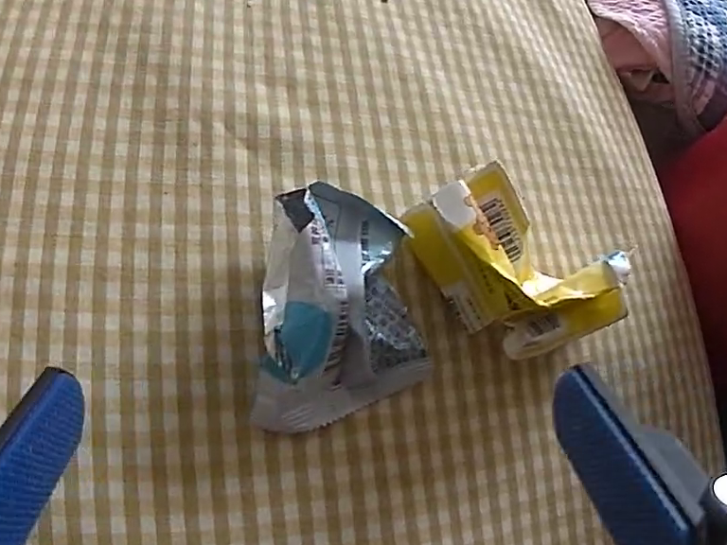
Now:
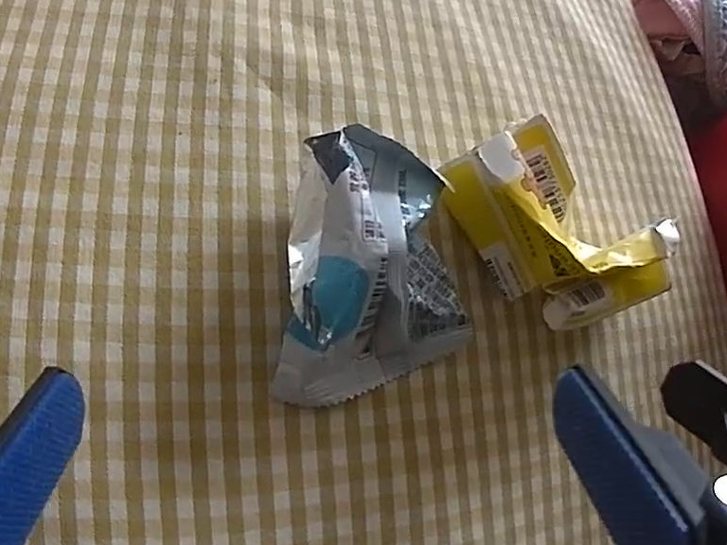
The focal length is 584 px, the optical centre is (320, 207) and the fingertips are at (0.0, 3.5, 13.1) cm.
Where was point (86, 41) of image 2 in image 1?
[79, 109]
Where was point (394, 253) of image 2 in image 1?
[353, 297]
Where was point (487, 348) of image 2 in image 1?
[451, 378]
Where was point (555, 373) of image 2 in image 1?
[519, 396]
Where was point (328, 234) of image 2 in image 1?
[294, 282]
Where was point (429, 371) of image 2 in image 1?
[396, 399]
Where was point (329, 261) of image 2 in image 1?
[295, 306]
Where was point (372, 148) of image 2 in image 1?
[336, 202]
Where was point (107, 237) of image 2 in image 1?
[103, 288]
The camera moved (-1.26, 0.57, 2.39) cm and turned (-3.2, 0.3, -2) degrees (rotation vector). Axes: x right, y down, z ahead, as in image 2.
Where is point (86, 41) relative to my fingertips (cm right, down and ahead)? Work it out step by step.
Match in image 1: (79, 109)
Lens distortion: too large to triangulate
Estimated depth ≈ 20.6 cm
Right of the camera ≈ -9.0 cm
Down from the camera ≈ -6.4 cm
From the fingertips = (right, down, depth) − fingertips = (-9.0, -6.4, 20.6) − (0.0, 3.5, 13.1) = (-9.0, -9.9, 7.5) cm
If I closed now, would that point be between the fingertips? no
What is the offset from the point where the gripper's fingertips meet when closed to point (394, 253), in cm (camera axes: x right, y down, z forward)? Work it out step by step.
Match in image 1: (353, 297)
Lens distortion: small
Without the rotation = (353, 297) rotated by (3.2, -0.3, 2) degrees = (347, 265)
Parallax in x = 347 − 394 = -47 px
Pixels from centre = 347 − 320 = 27 px
Depth = (focal length × move right − pixels from centre × move ahead) ÷ parallax = (584 × (-1.26) − 27 × 2.39) ÷ (-47) = (-735.84 − 64.53) ÷ (-47) = -800.37 ÷ (-47) = 17.0 cm
Right of the camera = (x − centre x) × depth ÷ focal length = (394 − 320) × 17.0 ÷ 584 = 2.2 cm
Down from the camera = (y − centre y) × depth ÷ focal length = (253 − 207) × 17.0 ÷ 584 = 1.3 cm
From the fingertips = (right, down, depth) − fingertips = (2.2, 1.3, 17.0) − (0.0, 3.5, 13.1) = (2.2, -2.2, 3.9) cm
If I closed now, would that point be between the fingertips? no
